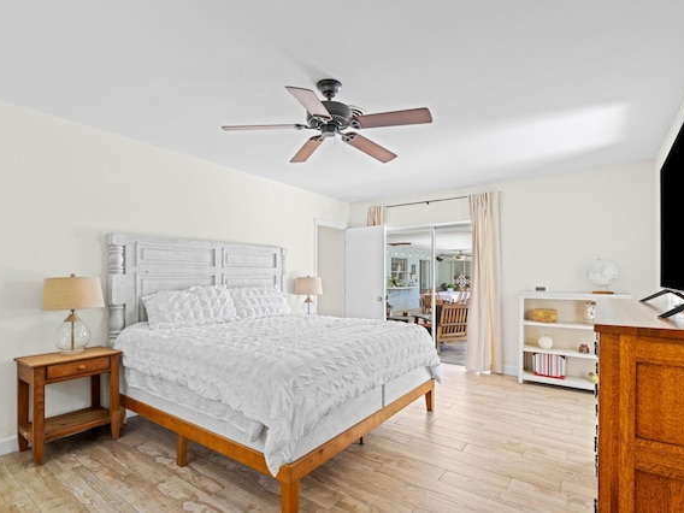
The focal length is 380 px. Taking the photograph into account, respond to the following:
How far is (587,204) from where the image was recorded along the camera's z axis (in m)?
4.53

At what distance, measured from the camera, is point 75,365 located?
2.89 metres

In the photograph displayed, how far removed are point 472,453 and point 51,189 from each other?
3.89 meters

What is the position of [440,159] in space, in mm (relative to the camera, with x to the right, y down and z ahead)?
(1069, -1053, 4126)

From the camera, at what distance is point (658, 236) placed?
13.3 ft

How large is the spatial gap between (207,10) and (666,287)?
2.76m

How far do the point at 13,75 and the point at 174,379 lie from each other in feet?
7.33

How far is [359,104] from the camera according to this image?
2792 millimetres

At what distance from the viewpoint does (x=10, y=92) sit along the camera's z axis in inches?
109

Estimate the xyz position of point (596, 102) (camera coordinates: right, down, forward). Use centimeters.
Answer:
(185, -111, 273)

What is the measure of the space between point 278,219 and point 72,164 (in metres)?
2.41

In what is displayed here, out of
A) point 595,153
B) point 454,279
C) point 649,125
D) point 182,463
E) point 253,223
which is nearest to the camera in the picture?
point 182,463

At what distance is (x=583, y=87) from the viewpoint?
250 cm

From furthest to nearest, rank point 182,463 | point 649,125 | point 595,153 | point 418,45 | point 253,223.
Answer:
point 253,223
point 595,153
point 649,125
point 182,463
point 418,45

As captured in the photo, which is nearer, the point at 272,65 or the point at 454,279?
the point at 272,65

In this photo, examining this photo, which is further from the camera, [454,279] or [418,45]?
[454,279]

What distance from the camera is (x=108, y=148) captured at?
3493 millimetres

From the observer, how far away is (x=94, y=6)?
72.0 inches

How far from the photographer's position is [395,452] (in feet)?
9.30

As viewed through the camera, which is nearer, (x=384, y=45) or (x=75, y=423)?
(x=384, y=45)

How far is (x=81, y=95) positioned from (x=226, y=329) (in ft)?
6.75

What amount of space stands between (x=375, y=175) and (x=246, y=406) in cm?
333

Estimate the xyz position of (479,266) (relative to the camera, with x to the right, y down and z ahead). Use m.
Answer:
(1.88, 0.14, 5.15)
